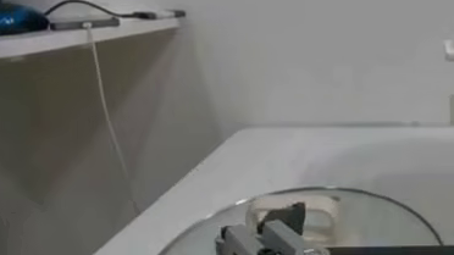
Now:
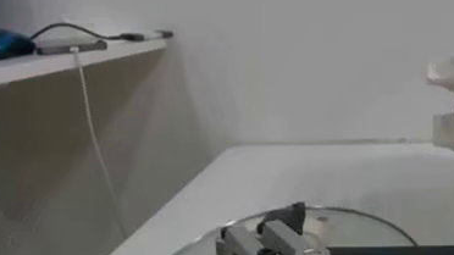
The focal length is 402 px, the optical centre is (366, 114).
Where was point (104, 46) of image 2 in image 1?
[117, 23]
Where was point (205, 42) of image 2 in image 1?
[217, 21]
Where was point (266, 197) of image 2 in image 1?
[276, 177]
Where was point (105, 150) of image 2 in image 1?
[118, 130]
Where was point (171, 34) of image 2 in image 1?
[183, 14]
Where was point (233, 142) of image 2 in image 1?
[245, 123]
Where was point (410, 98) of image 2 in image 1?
[424, 80]
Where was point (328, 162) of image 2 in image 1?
[340, 144]
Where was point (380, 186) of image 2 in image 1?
[392, 168]
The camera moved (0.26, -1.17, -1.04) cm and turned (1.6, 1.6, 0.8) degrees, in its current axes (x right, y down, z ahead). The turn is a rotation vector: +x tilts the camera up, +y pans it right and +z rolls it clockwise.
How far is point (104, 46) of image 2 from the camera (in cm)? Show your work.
In image 1: (117, 23)
Lens distortion: small
With the camera's turn undone = (117, 23) rotated by (-1.6, -1.6, -0.8) degrees = (102, 37)
Parallax in y = 37 - 46 = -9 px, too small to triangulate
Estimated depth: about 57.5 cm
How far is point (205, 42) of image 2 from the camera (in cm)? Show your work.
In image 1: (217, 21)
Lens distortion: small
With the camera's turn undone = (217, 21) rotated by (-1.6, -1.6, -0.8) degrees = (204, 34)
Parallax in y = 34 - 42 = -8 px, too small to triangulate
Estimated depth: about 72.5 cm
